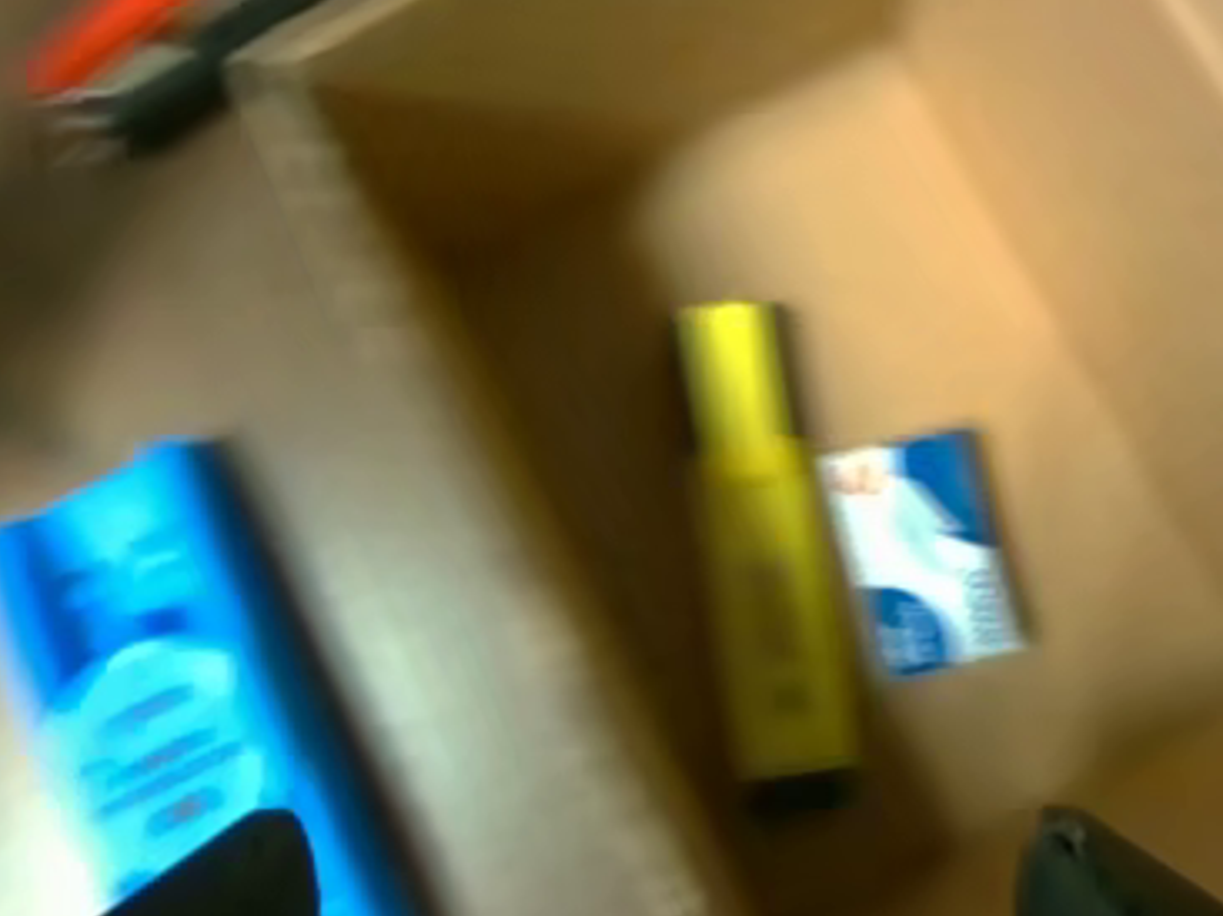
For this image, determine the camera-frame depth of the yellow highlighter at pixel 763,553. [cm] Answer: ~24.2 cm.
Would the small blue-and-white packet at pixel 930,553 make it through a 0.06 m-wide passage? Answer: Yes.
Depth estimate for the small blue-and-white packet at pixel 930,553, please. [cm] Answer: ~23.8 cm.
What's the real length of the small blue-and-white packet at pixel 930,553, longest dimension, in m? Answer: ~0.050 m.
